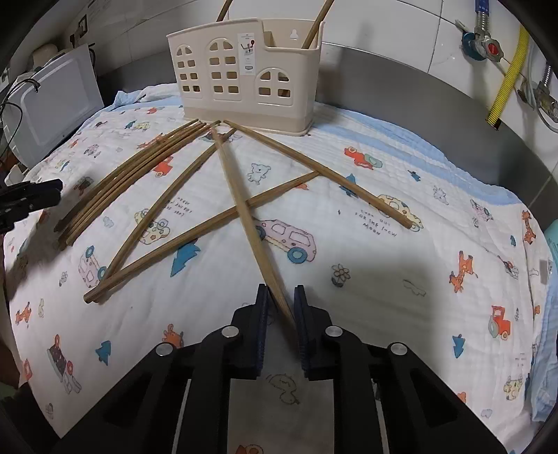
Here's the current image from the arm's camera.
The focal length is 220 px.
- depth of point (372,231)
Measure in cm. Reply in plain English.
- Seen from the camera, point (372,231) lies at a depth of 15.6 cm.
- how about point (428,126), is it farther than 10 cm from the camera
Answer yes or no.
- yes
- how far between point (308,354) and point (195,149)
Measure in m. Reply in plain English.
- Measured in 3D, the distance from point (308,354) to point (195,149) is 0.230 m.
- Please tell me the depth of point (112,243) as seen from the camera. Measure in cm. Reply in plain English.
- The distance between the lens and point (112,243) is 14.5 cm.
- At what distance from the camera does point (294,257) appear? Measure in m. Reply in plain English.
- Seen from the camera, point (294,257) lies at a depth of 0.143 m.
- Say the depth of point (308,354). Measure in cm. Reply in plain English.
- Relative to the camera, point (308,354) sits at a depth of 7.1 cm.
